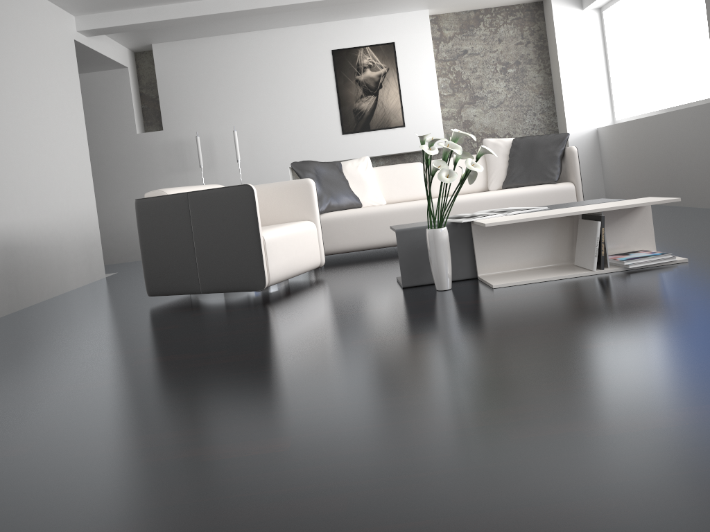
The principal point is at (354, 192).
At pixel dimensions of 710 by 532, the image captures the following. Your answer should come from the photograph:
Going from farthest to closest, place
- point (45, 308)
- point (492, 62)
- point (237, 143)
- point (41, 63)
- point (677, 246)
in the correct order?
point (492, 62) → point (237, 143) → point (41, 63) → point (45, 308) → point (677, 246)

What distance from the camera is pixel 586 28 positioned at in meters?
7.17

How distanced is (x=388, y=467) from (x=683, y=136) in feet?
16.8

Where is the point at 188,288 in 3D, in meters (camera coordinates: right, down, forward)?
(-0.99, 0.57, 3.65)

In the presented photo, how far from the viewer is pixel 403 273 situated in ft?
10.6

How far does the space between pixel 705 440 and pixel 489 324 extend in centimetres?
110

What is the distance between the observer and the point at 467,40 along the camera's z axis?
293 inches

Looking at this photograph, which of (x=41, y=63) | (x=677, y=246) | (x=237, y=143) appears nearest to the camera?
(x=677, y=246)

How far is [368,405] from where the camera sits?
161 cm

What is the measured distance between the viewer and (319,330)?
99.7 inches

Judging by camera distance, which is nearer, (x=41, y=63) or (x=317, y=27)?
(x=41, y=63)

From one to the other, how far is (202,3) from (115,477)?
203 inches

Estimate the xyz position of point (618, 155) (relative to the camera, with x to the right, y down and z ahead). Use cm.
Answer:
(290, -41, 672)

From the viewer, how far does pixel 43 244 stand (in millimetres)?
4705

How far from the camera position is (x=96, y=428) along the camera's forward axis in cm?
170

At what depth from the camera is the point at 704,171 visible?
5.13 m

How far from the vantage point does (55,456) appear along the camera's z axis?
153cm

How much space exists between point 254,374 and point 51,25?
4.52m

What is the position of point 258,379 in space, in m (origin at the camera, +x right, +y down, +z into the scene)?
(-0.31, 0.60, 1.96)

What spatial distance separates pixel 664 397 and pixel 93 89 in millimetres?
7061

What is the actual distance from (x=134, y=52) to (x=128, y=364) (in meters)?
5.86

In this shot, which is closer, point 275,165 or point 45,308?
point 45,308

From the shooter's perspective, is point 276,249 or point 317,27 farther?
point 317,27
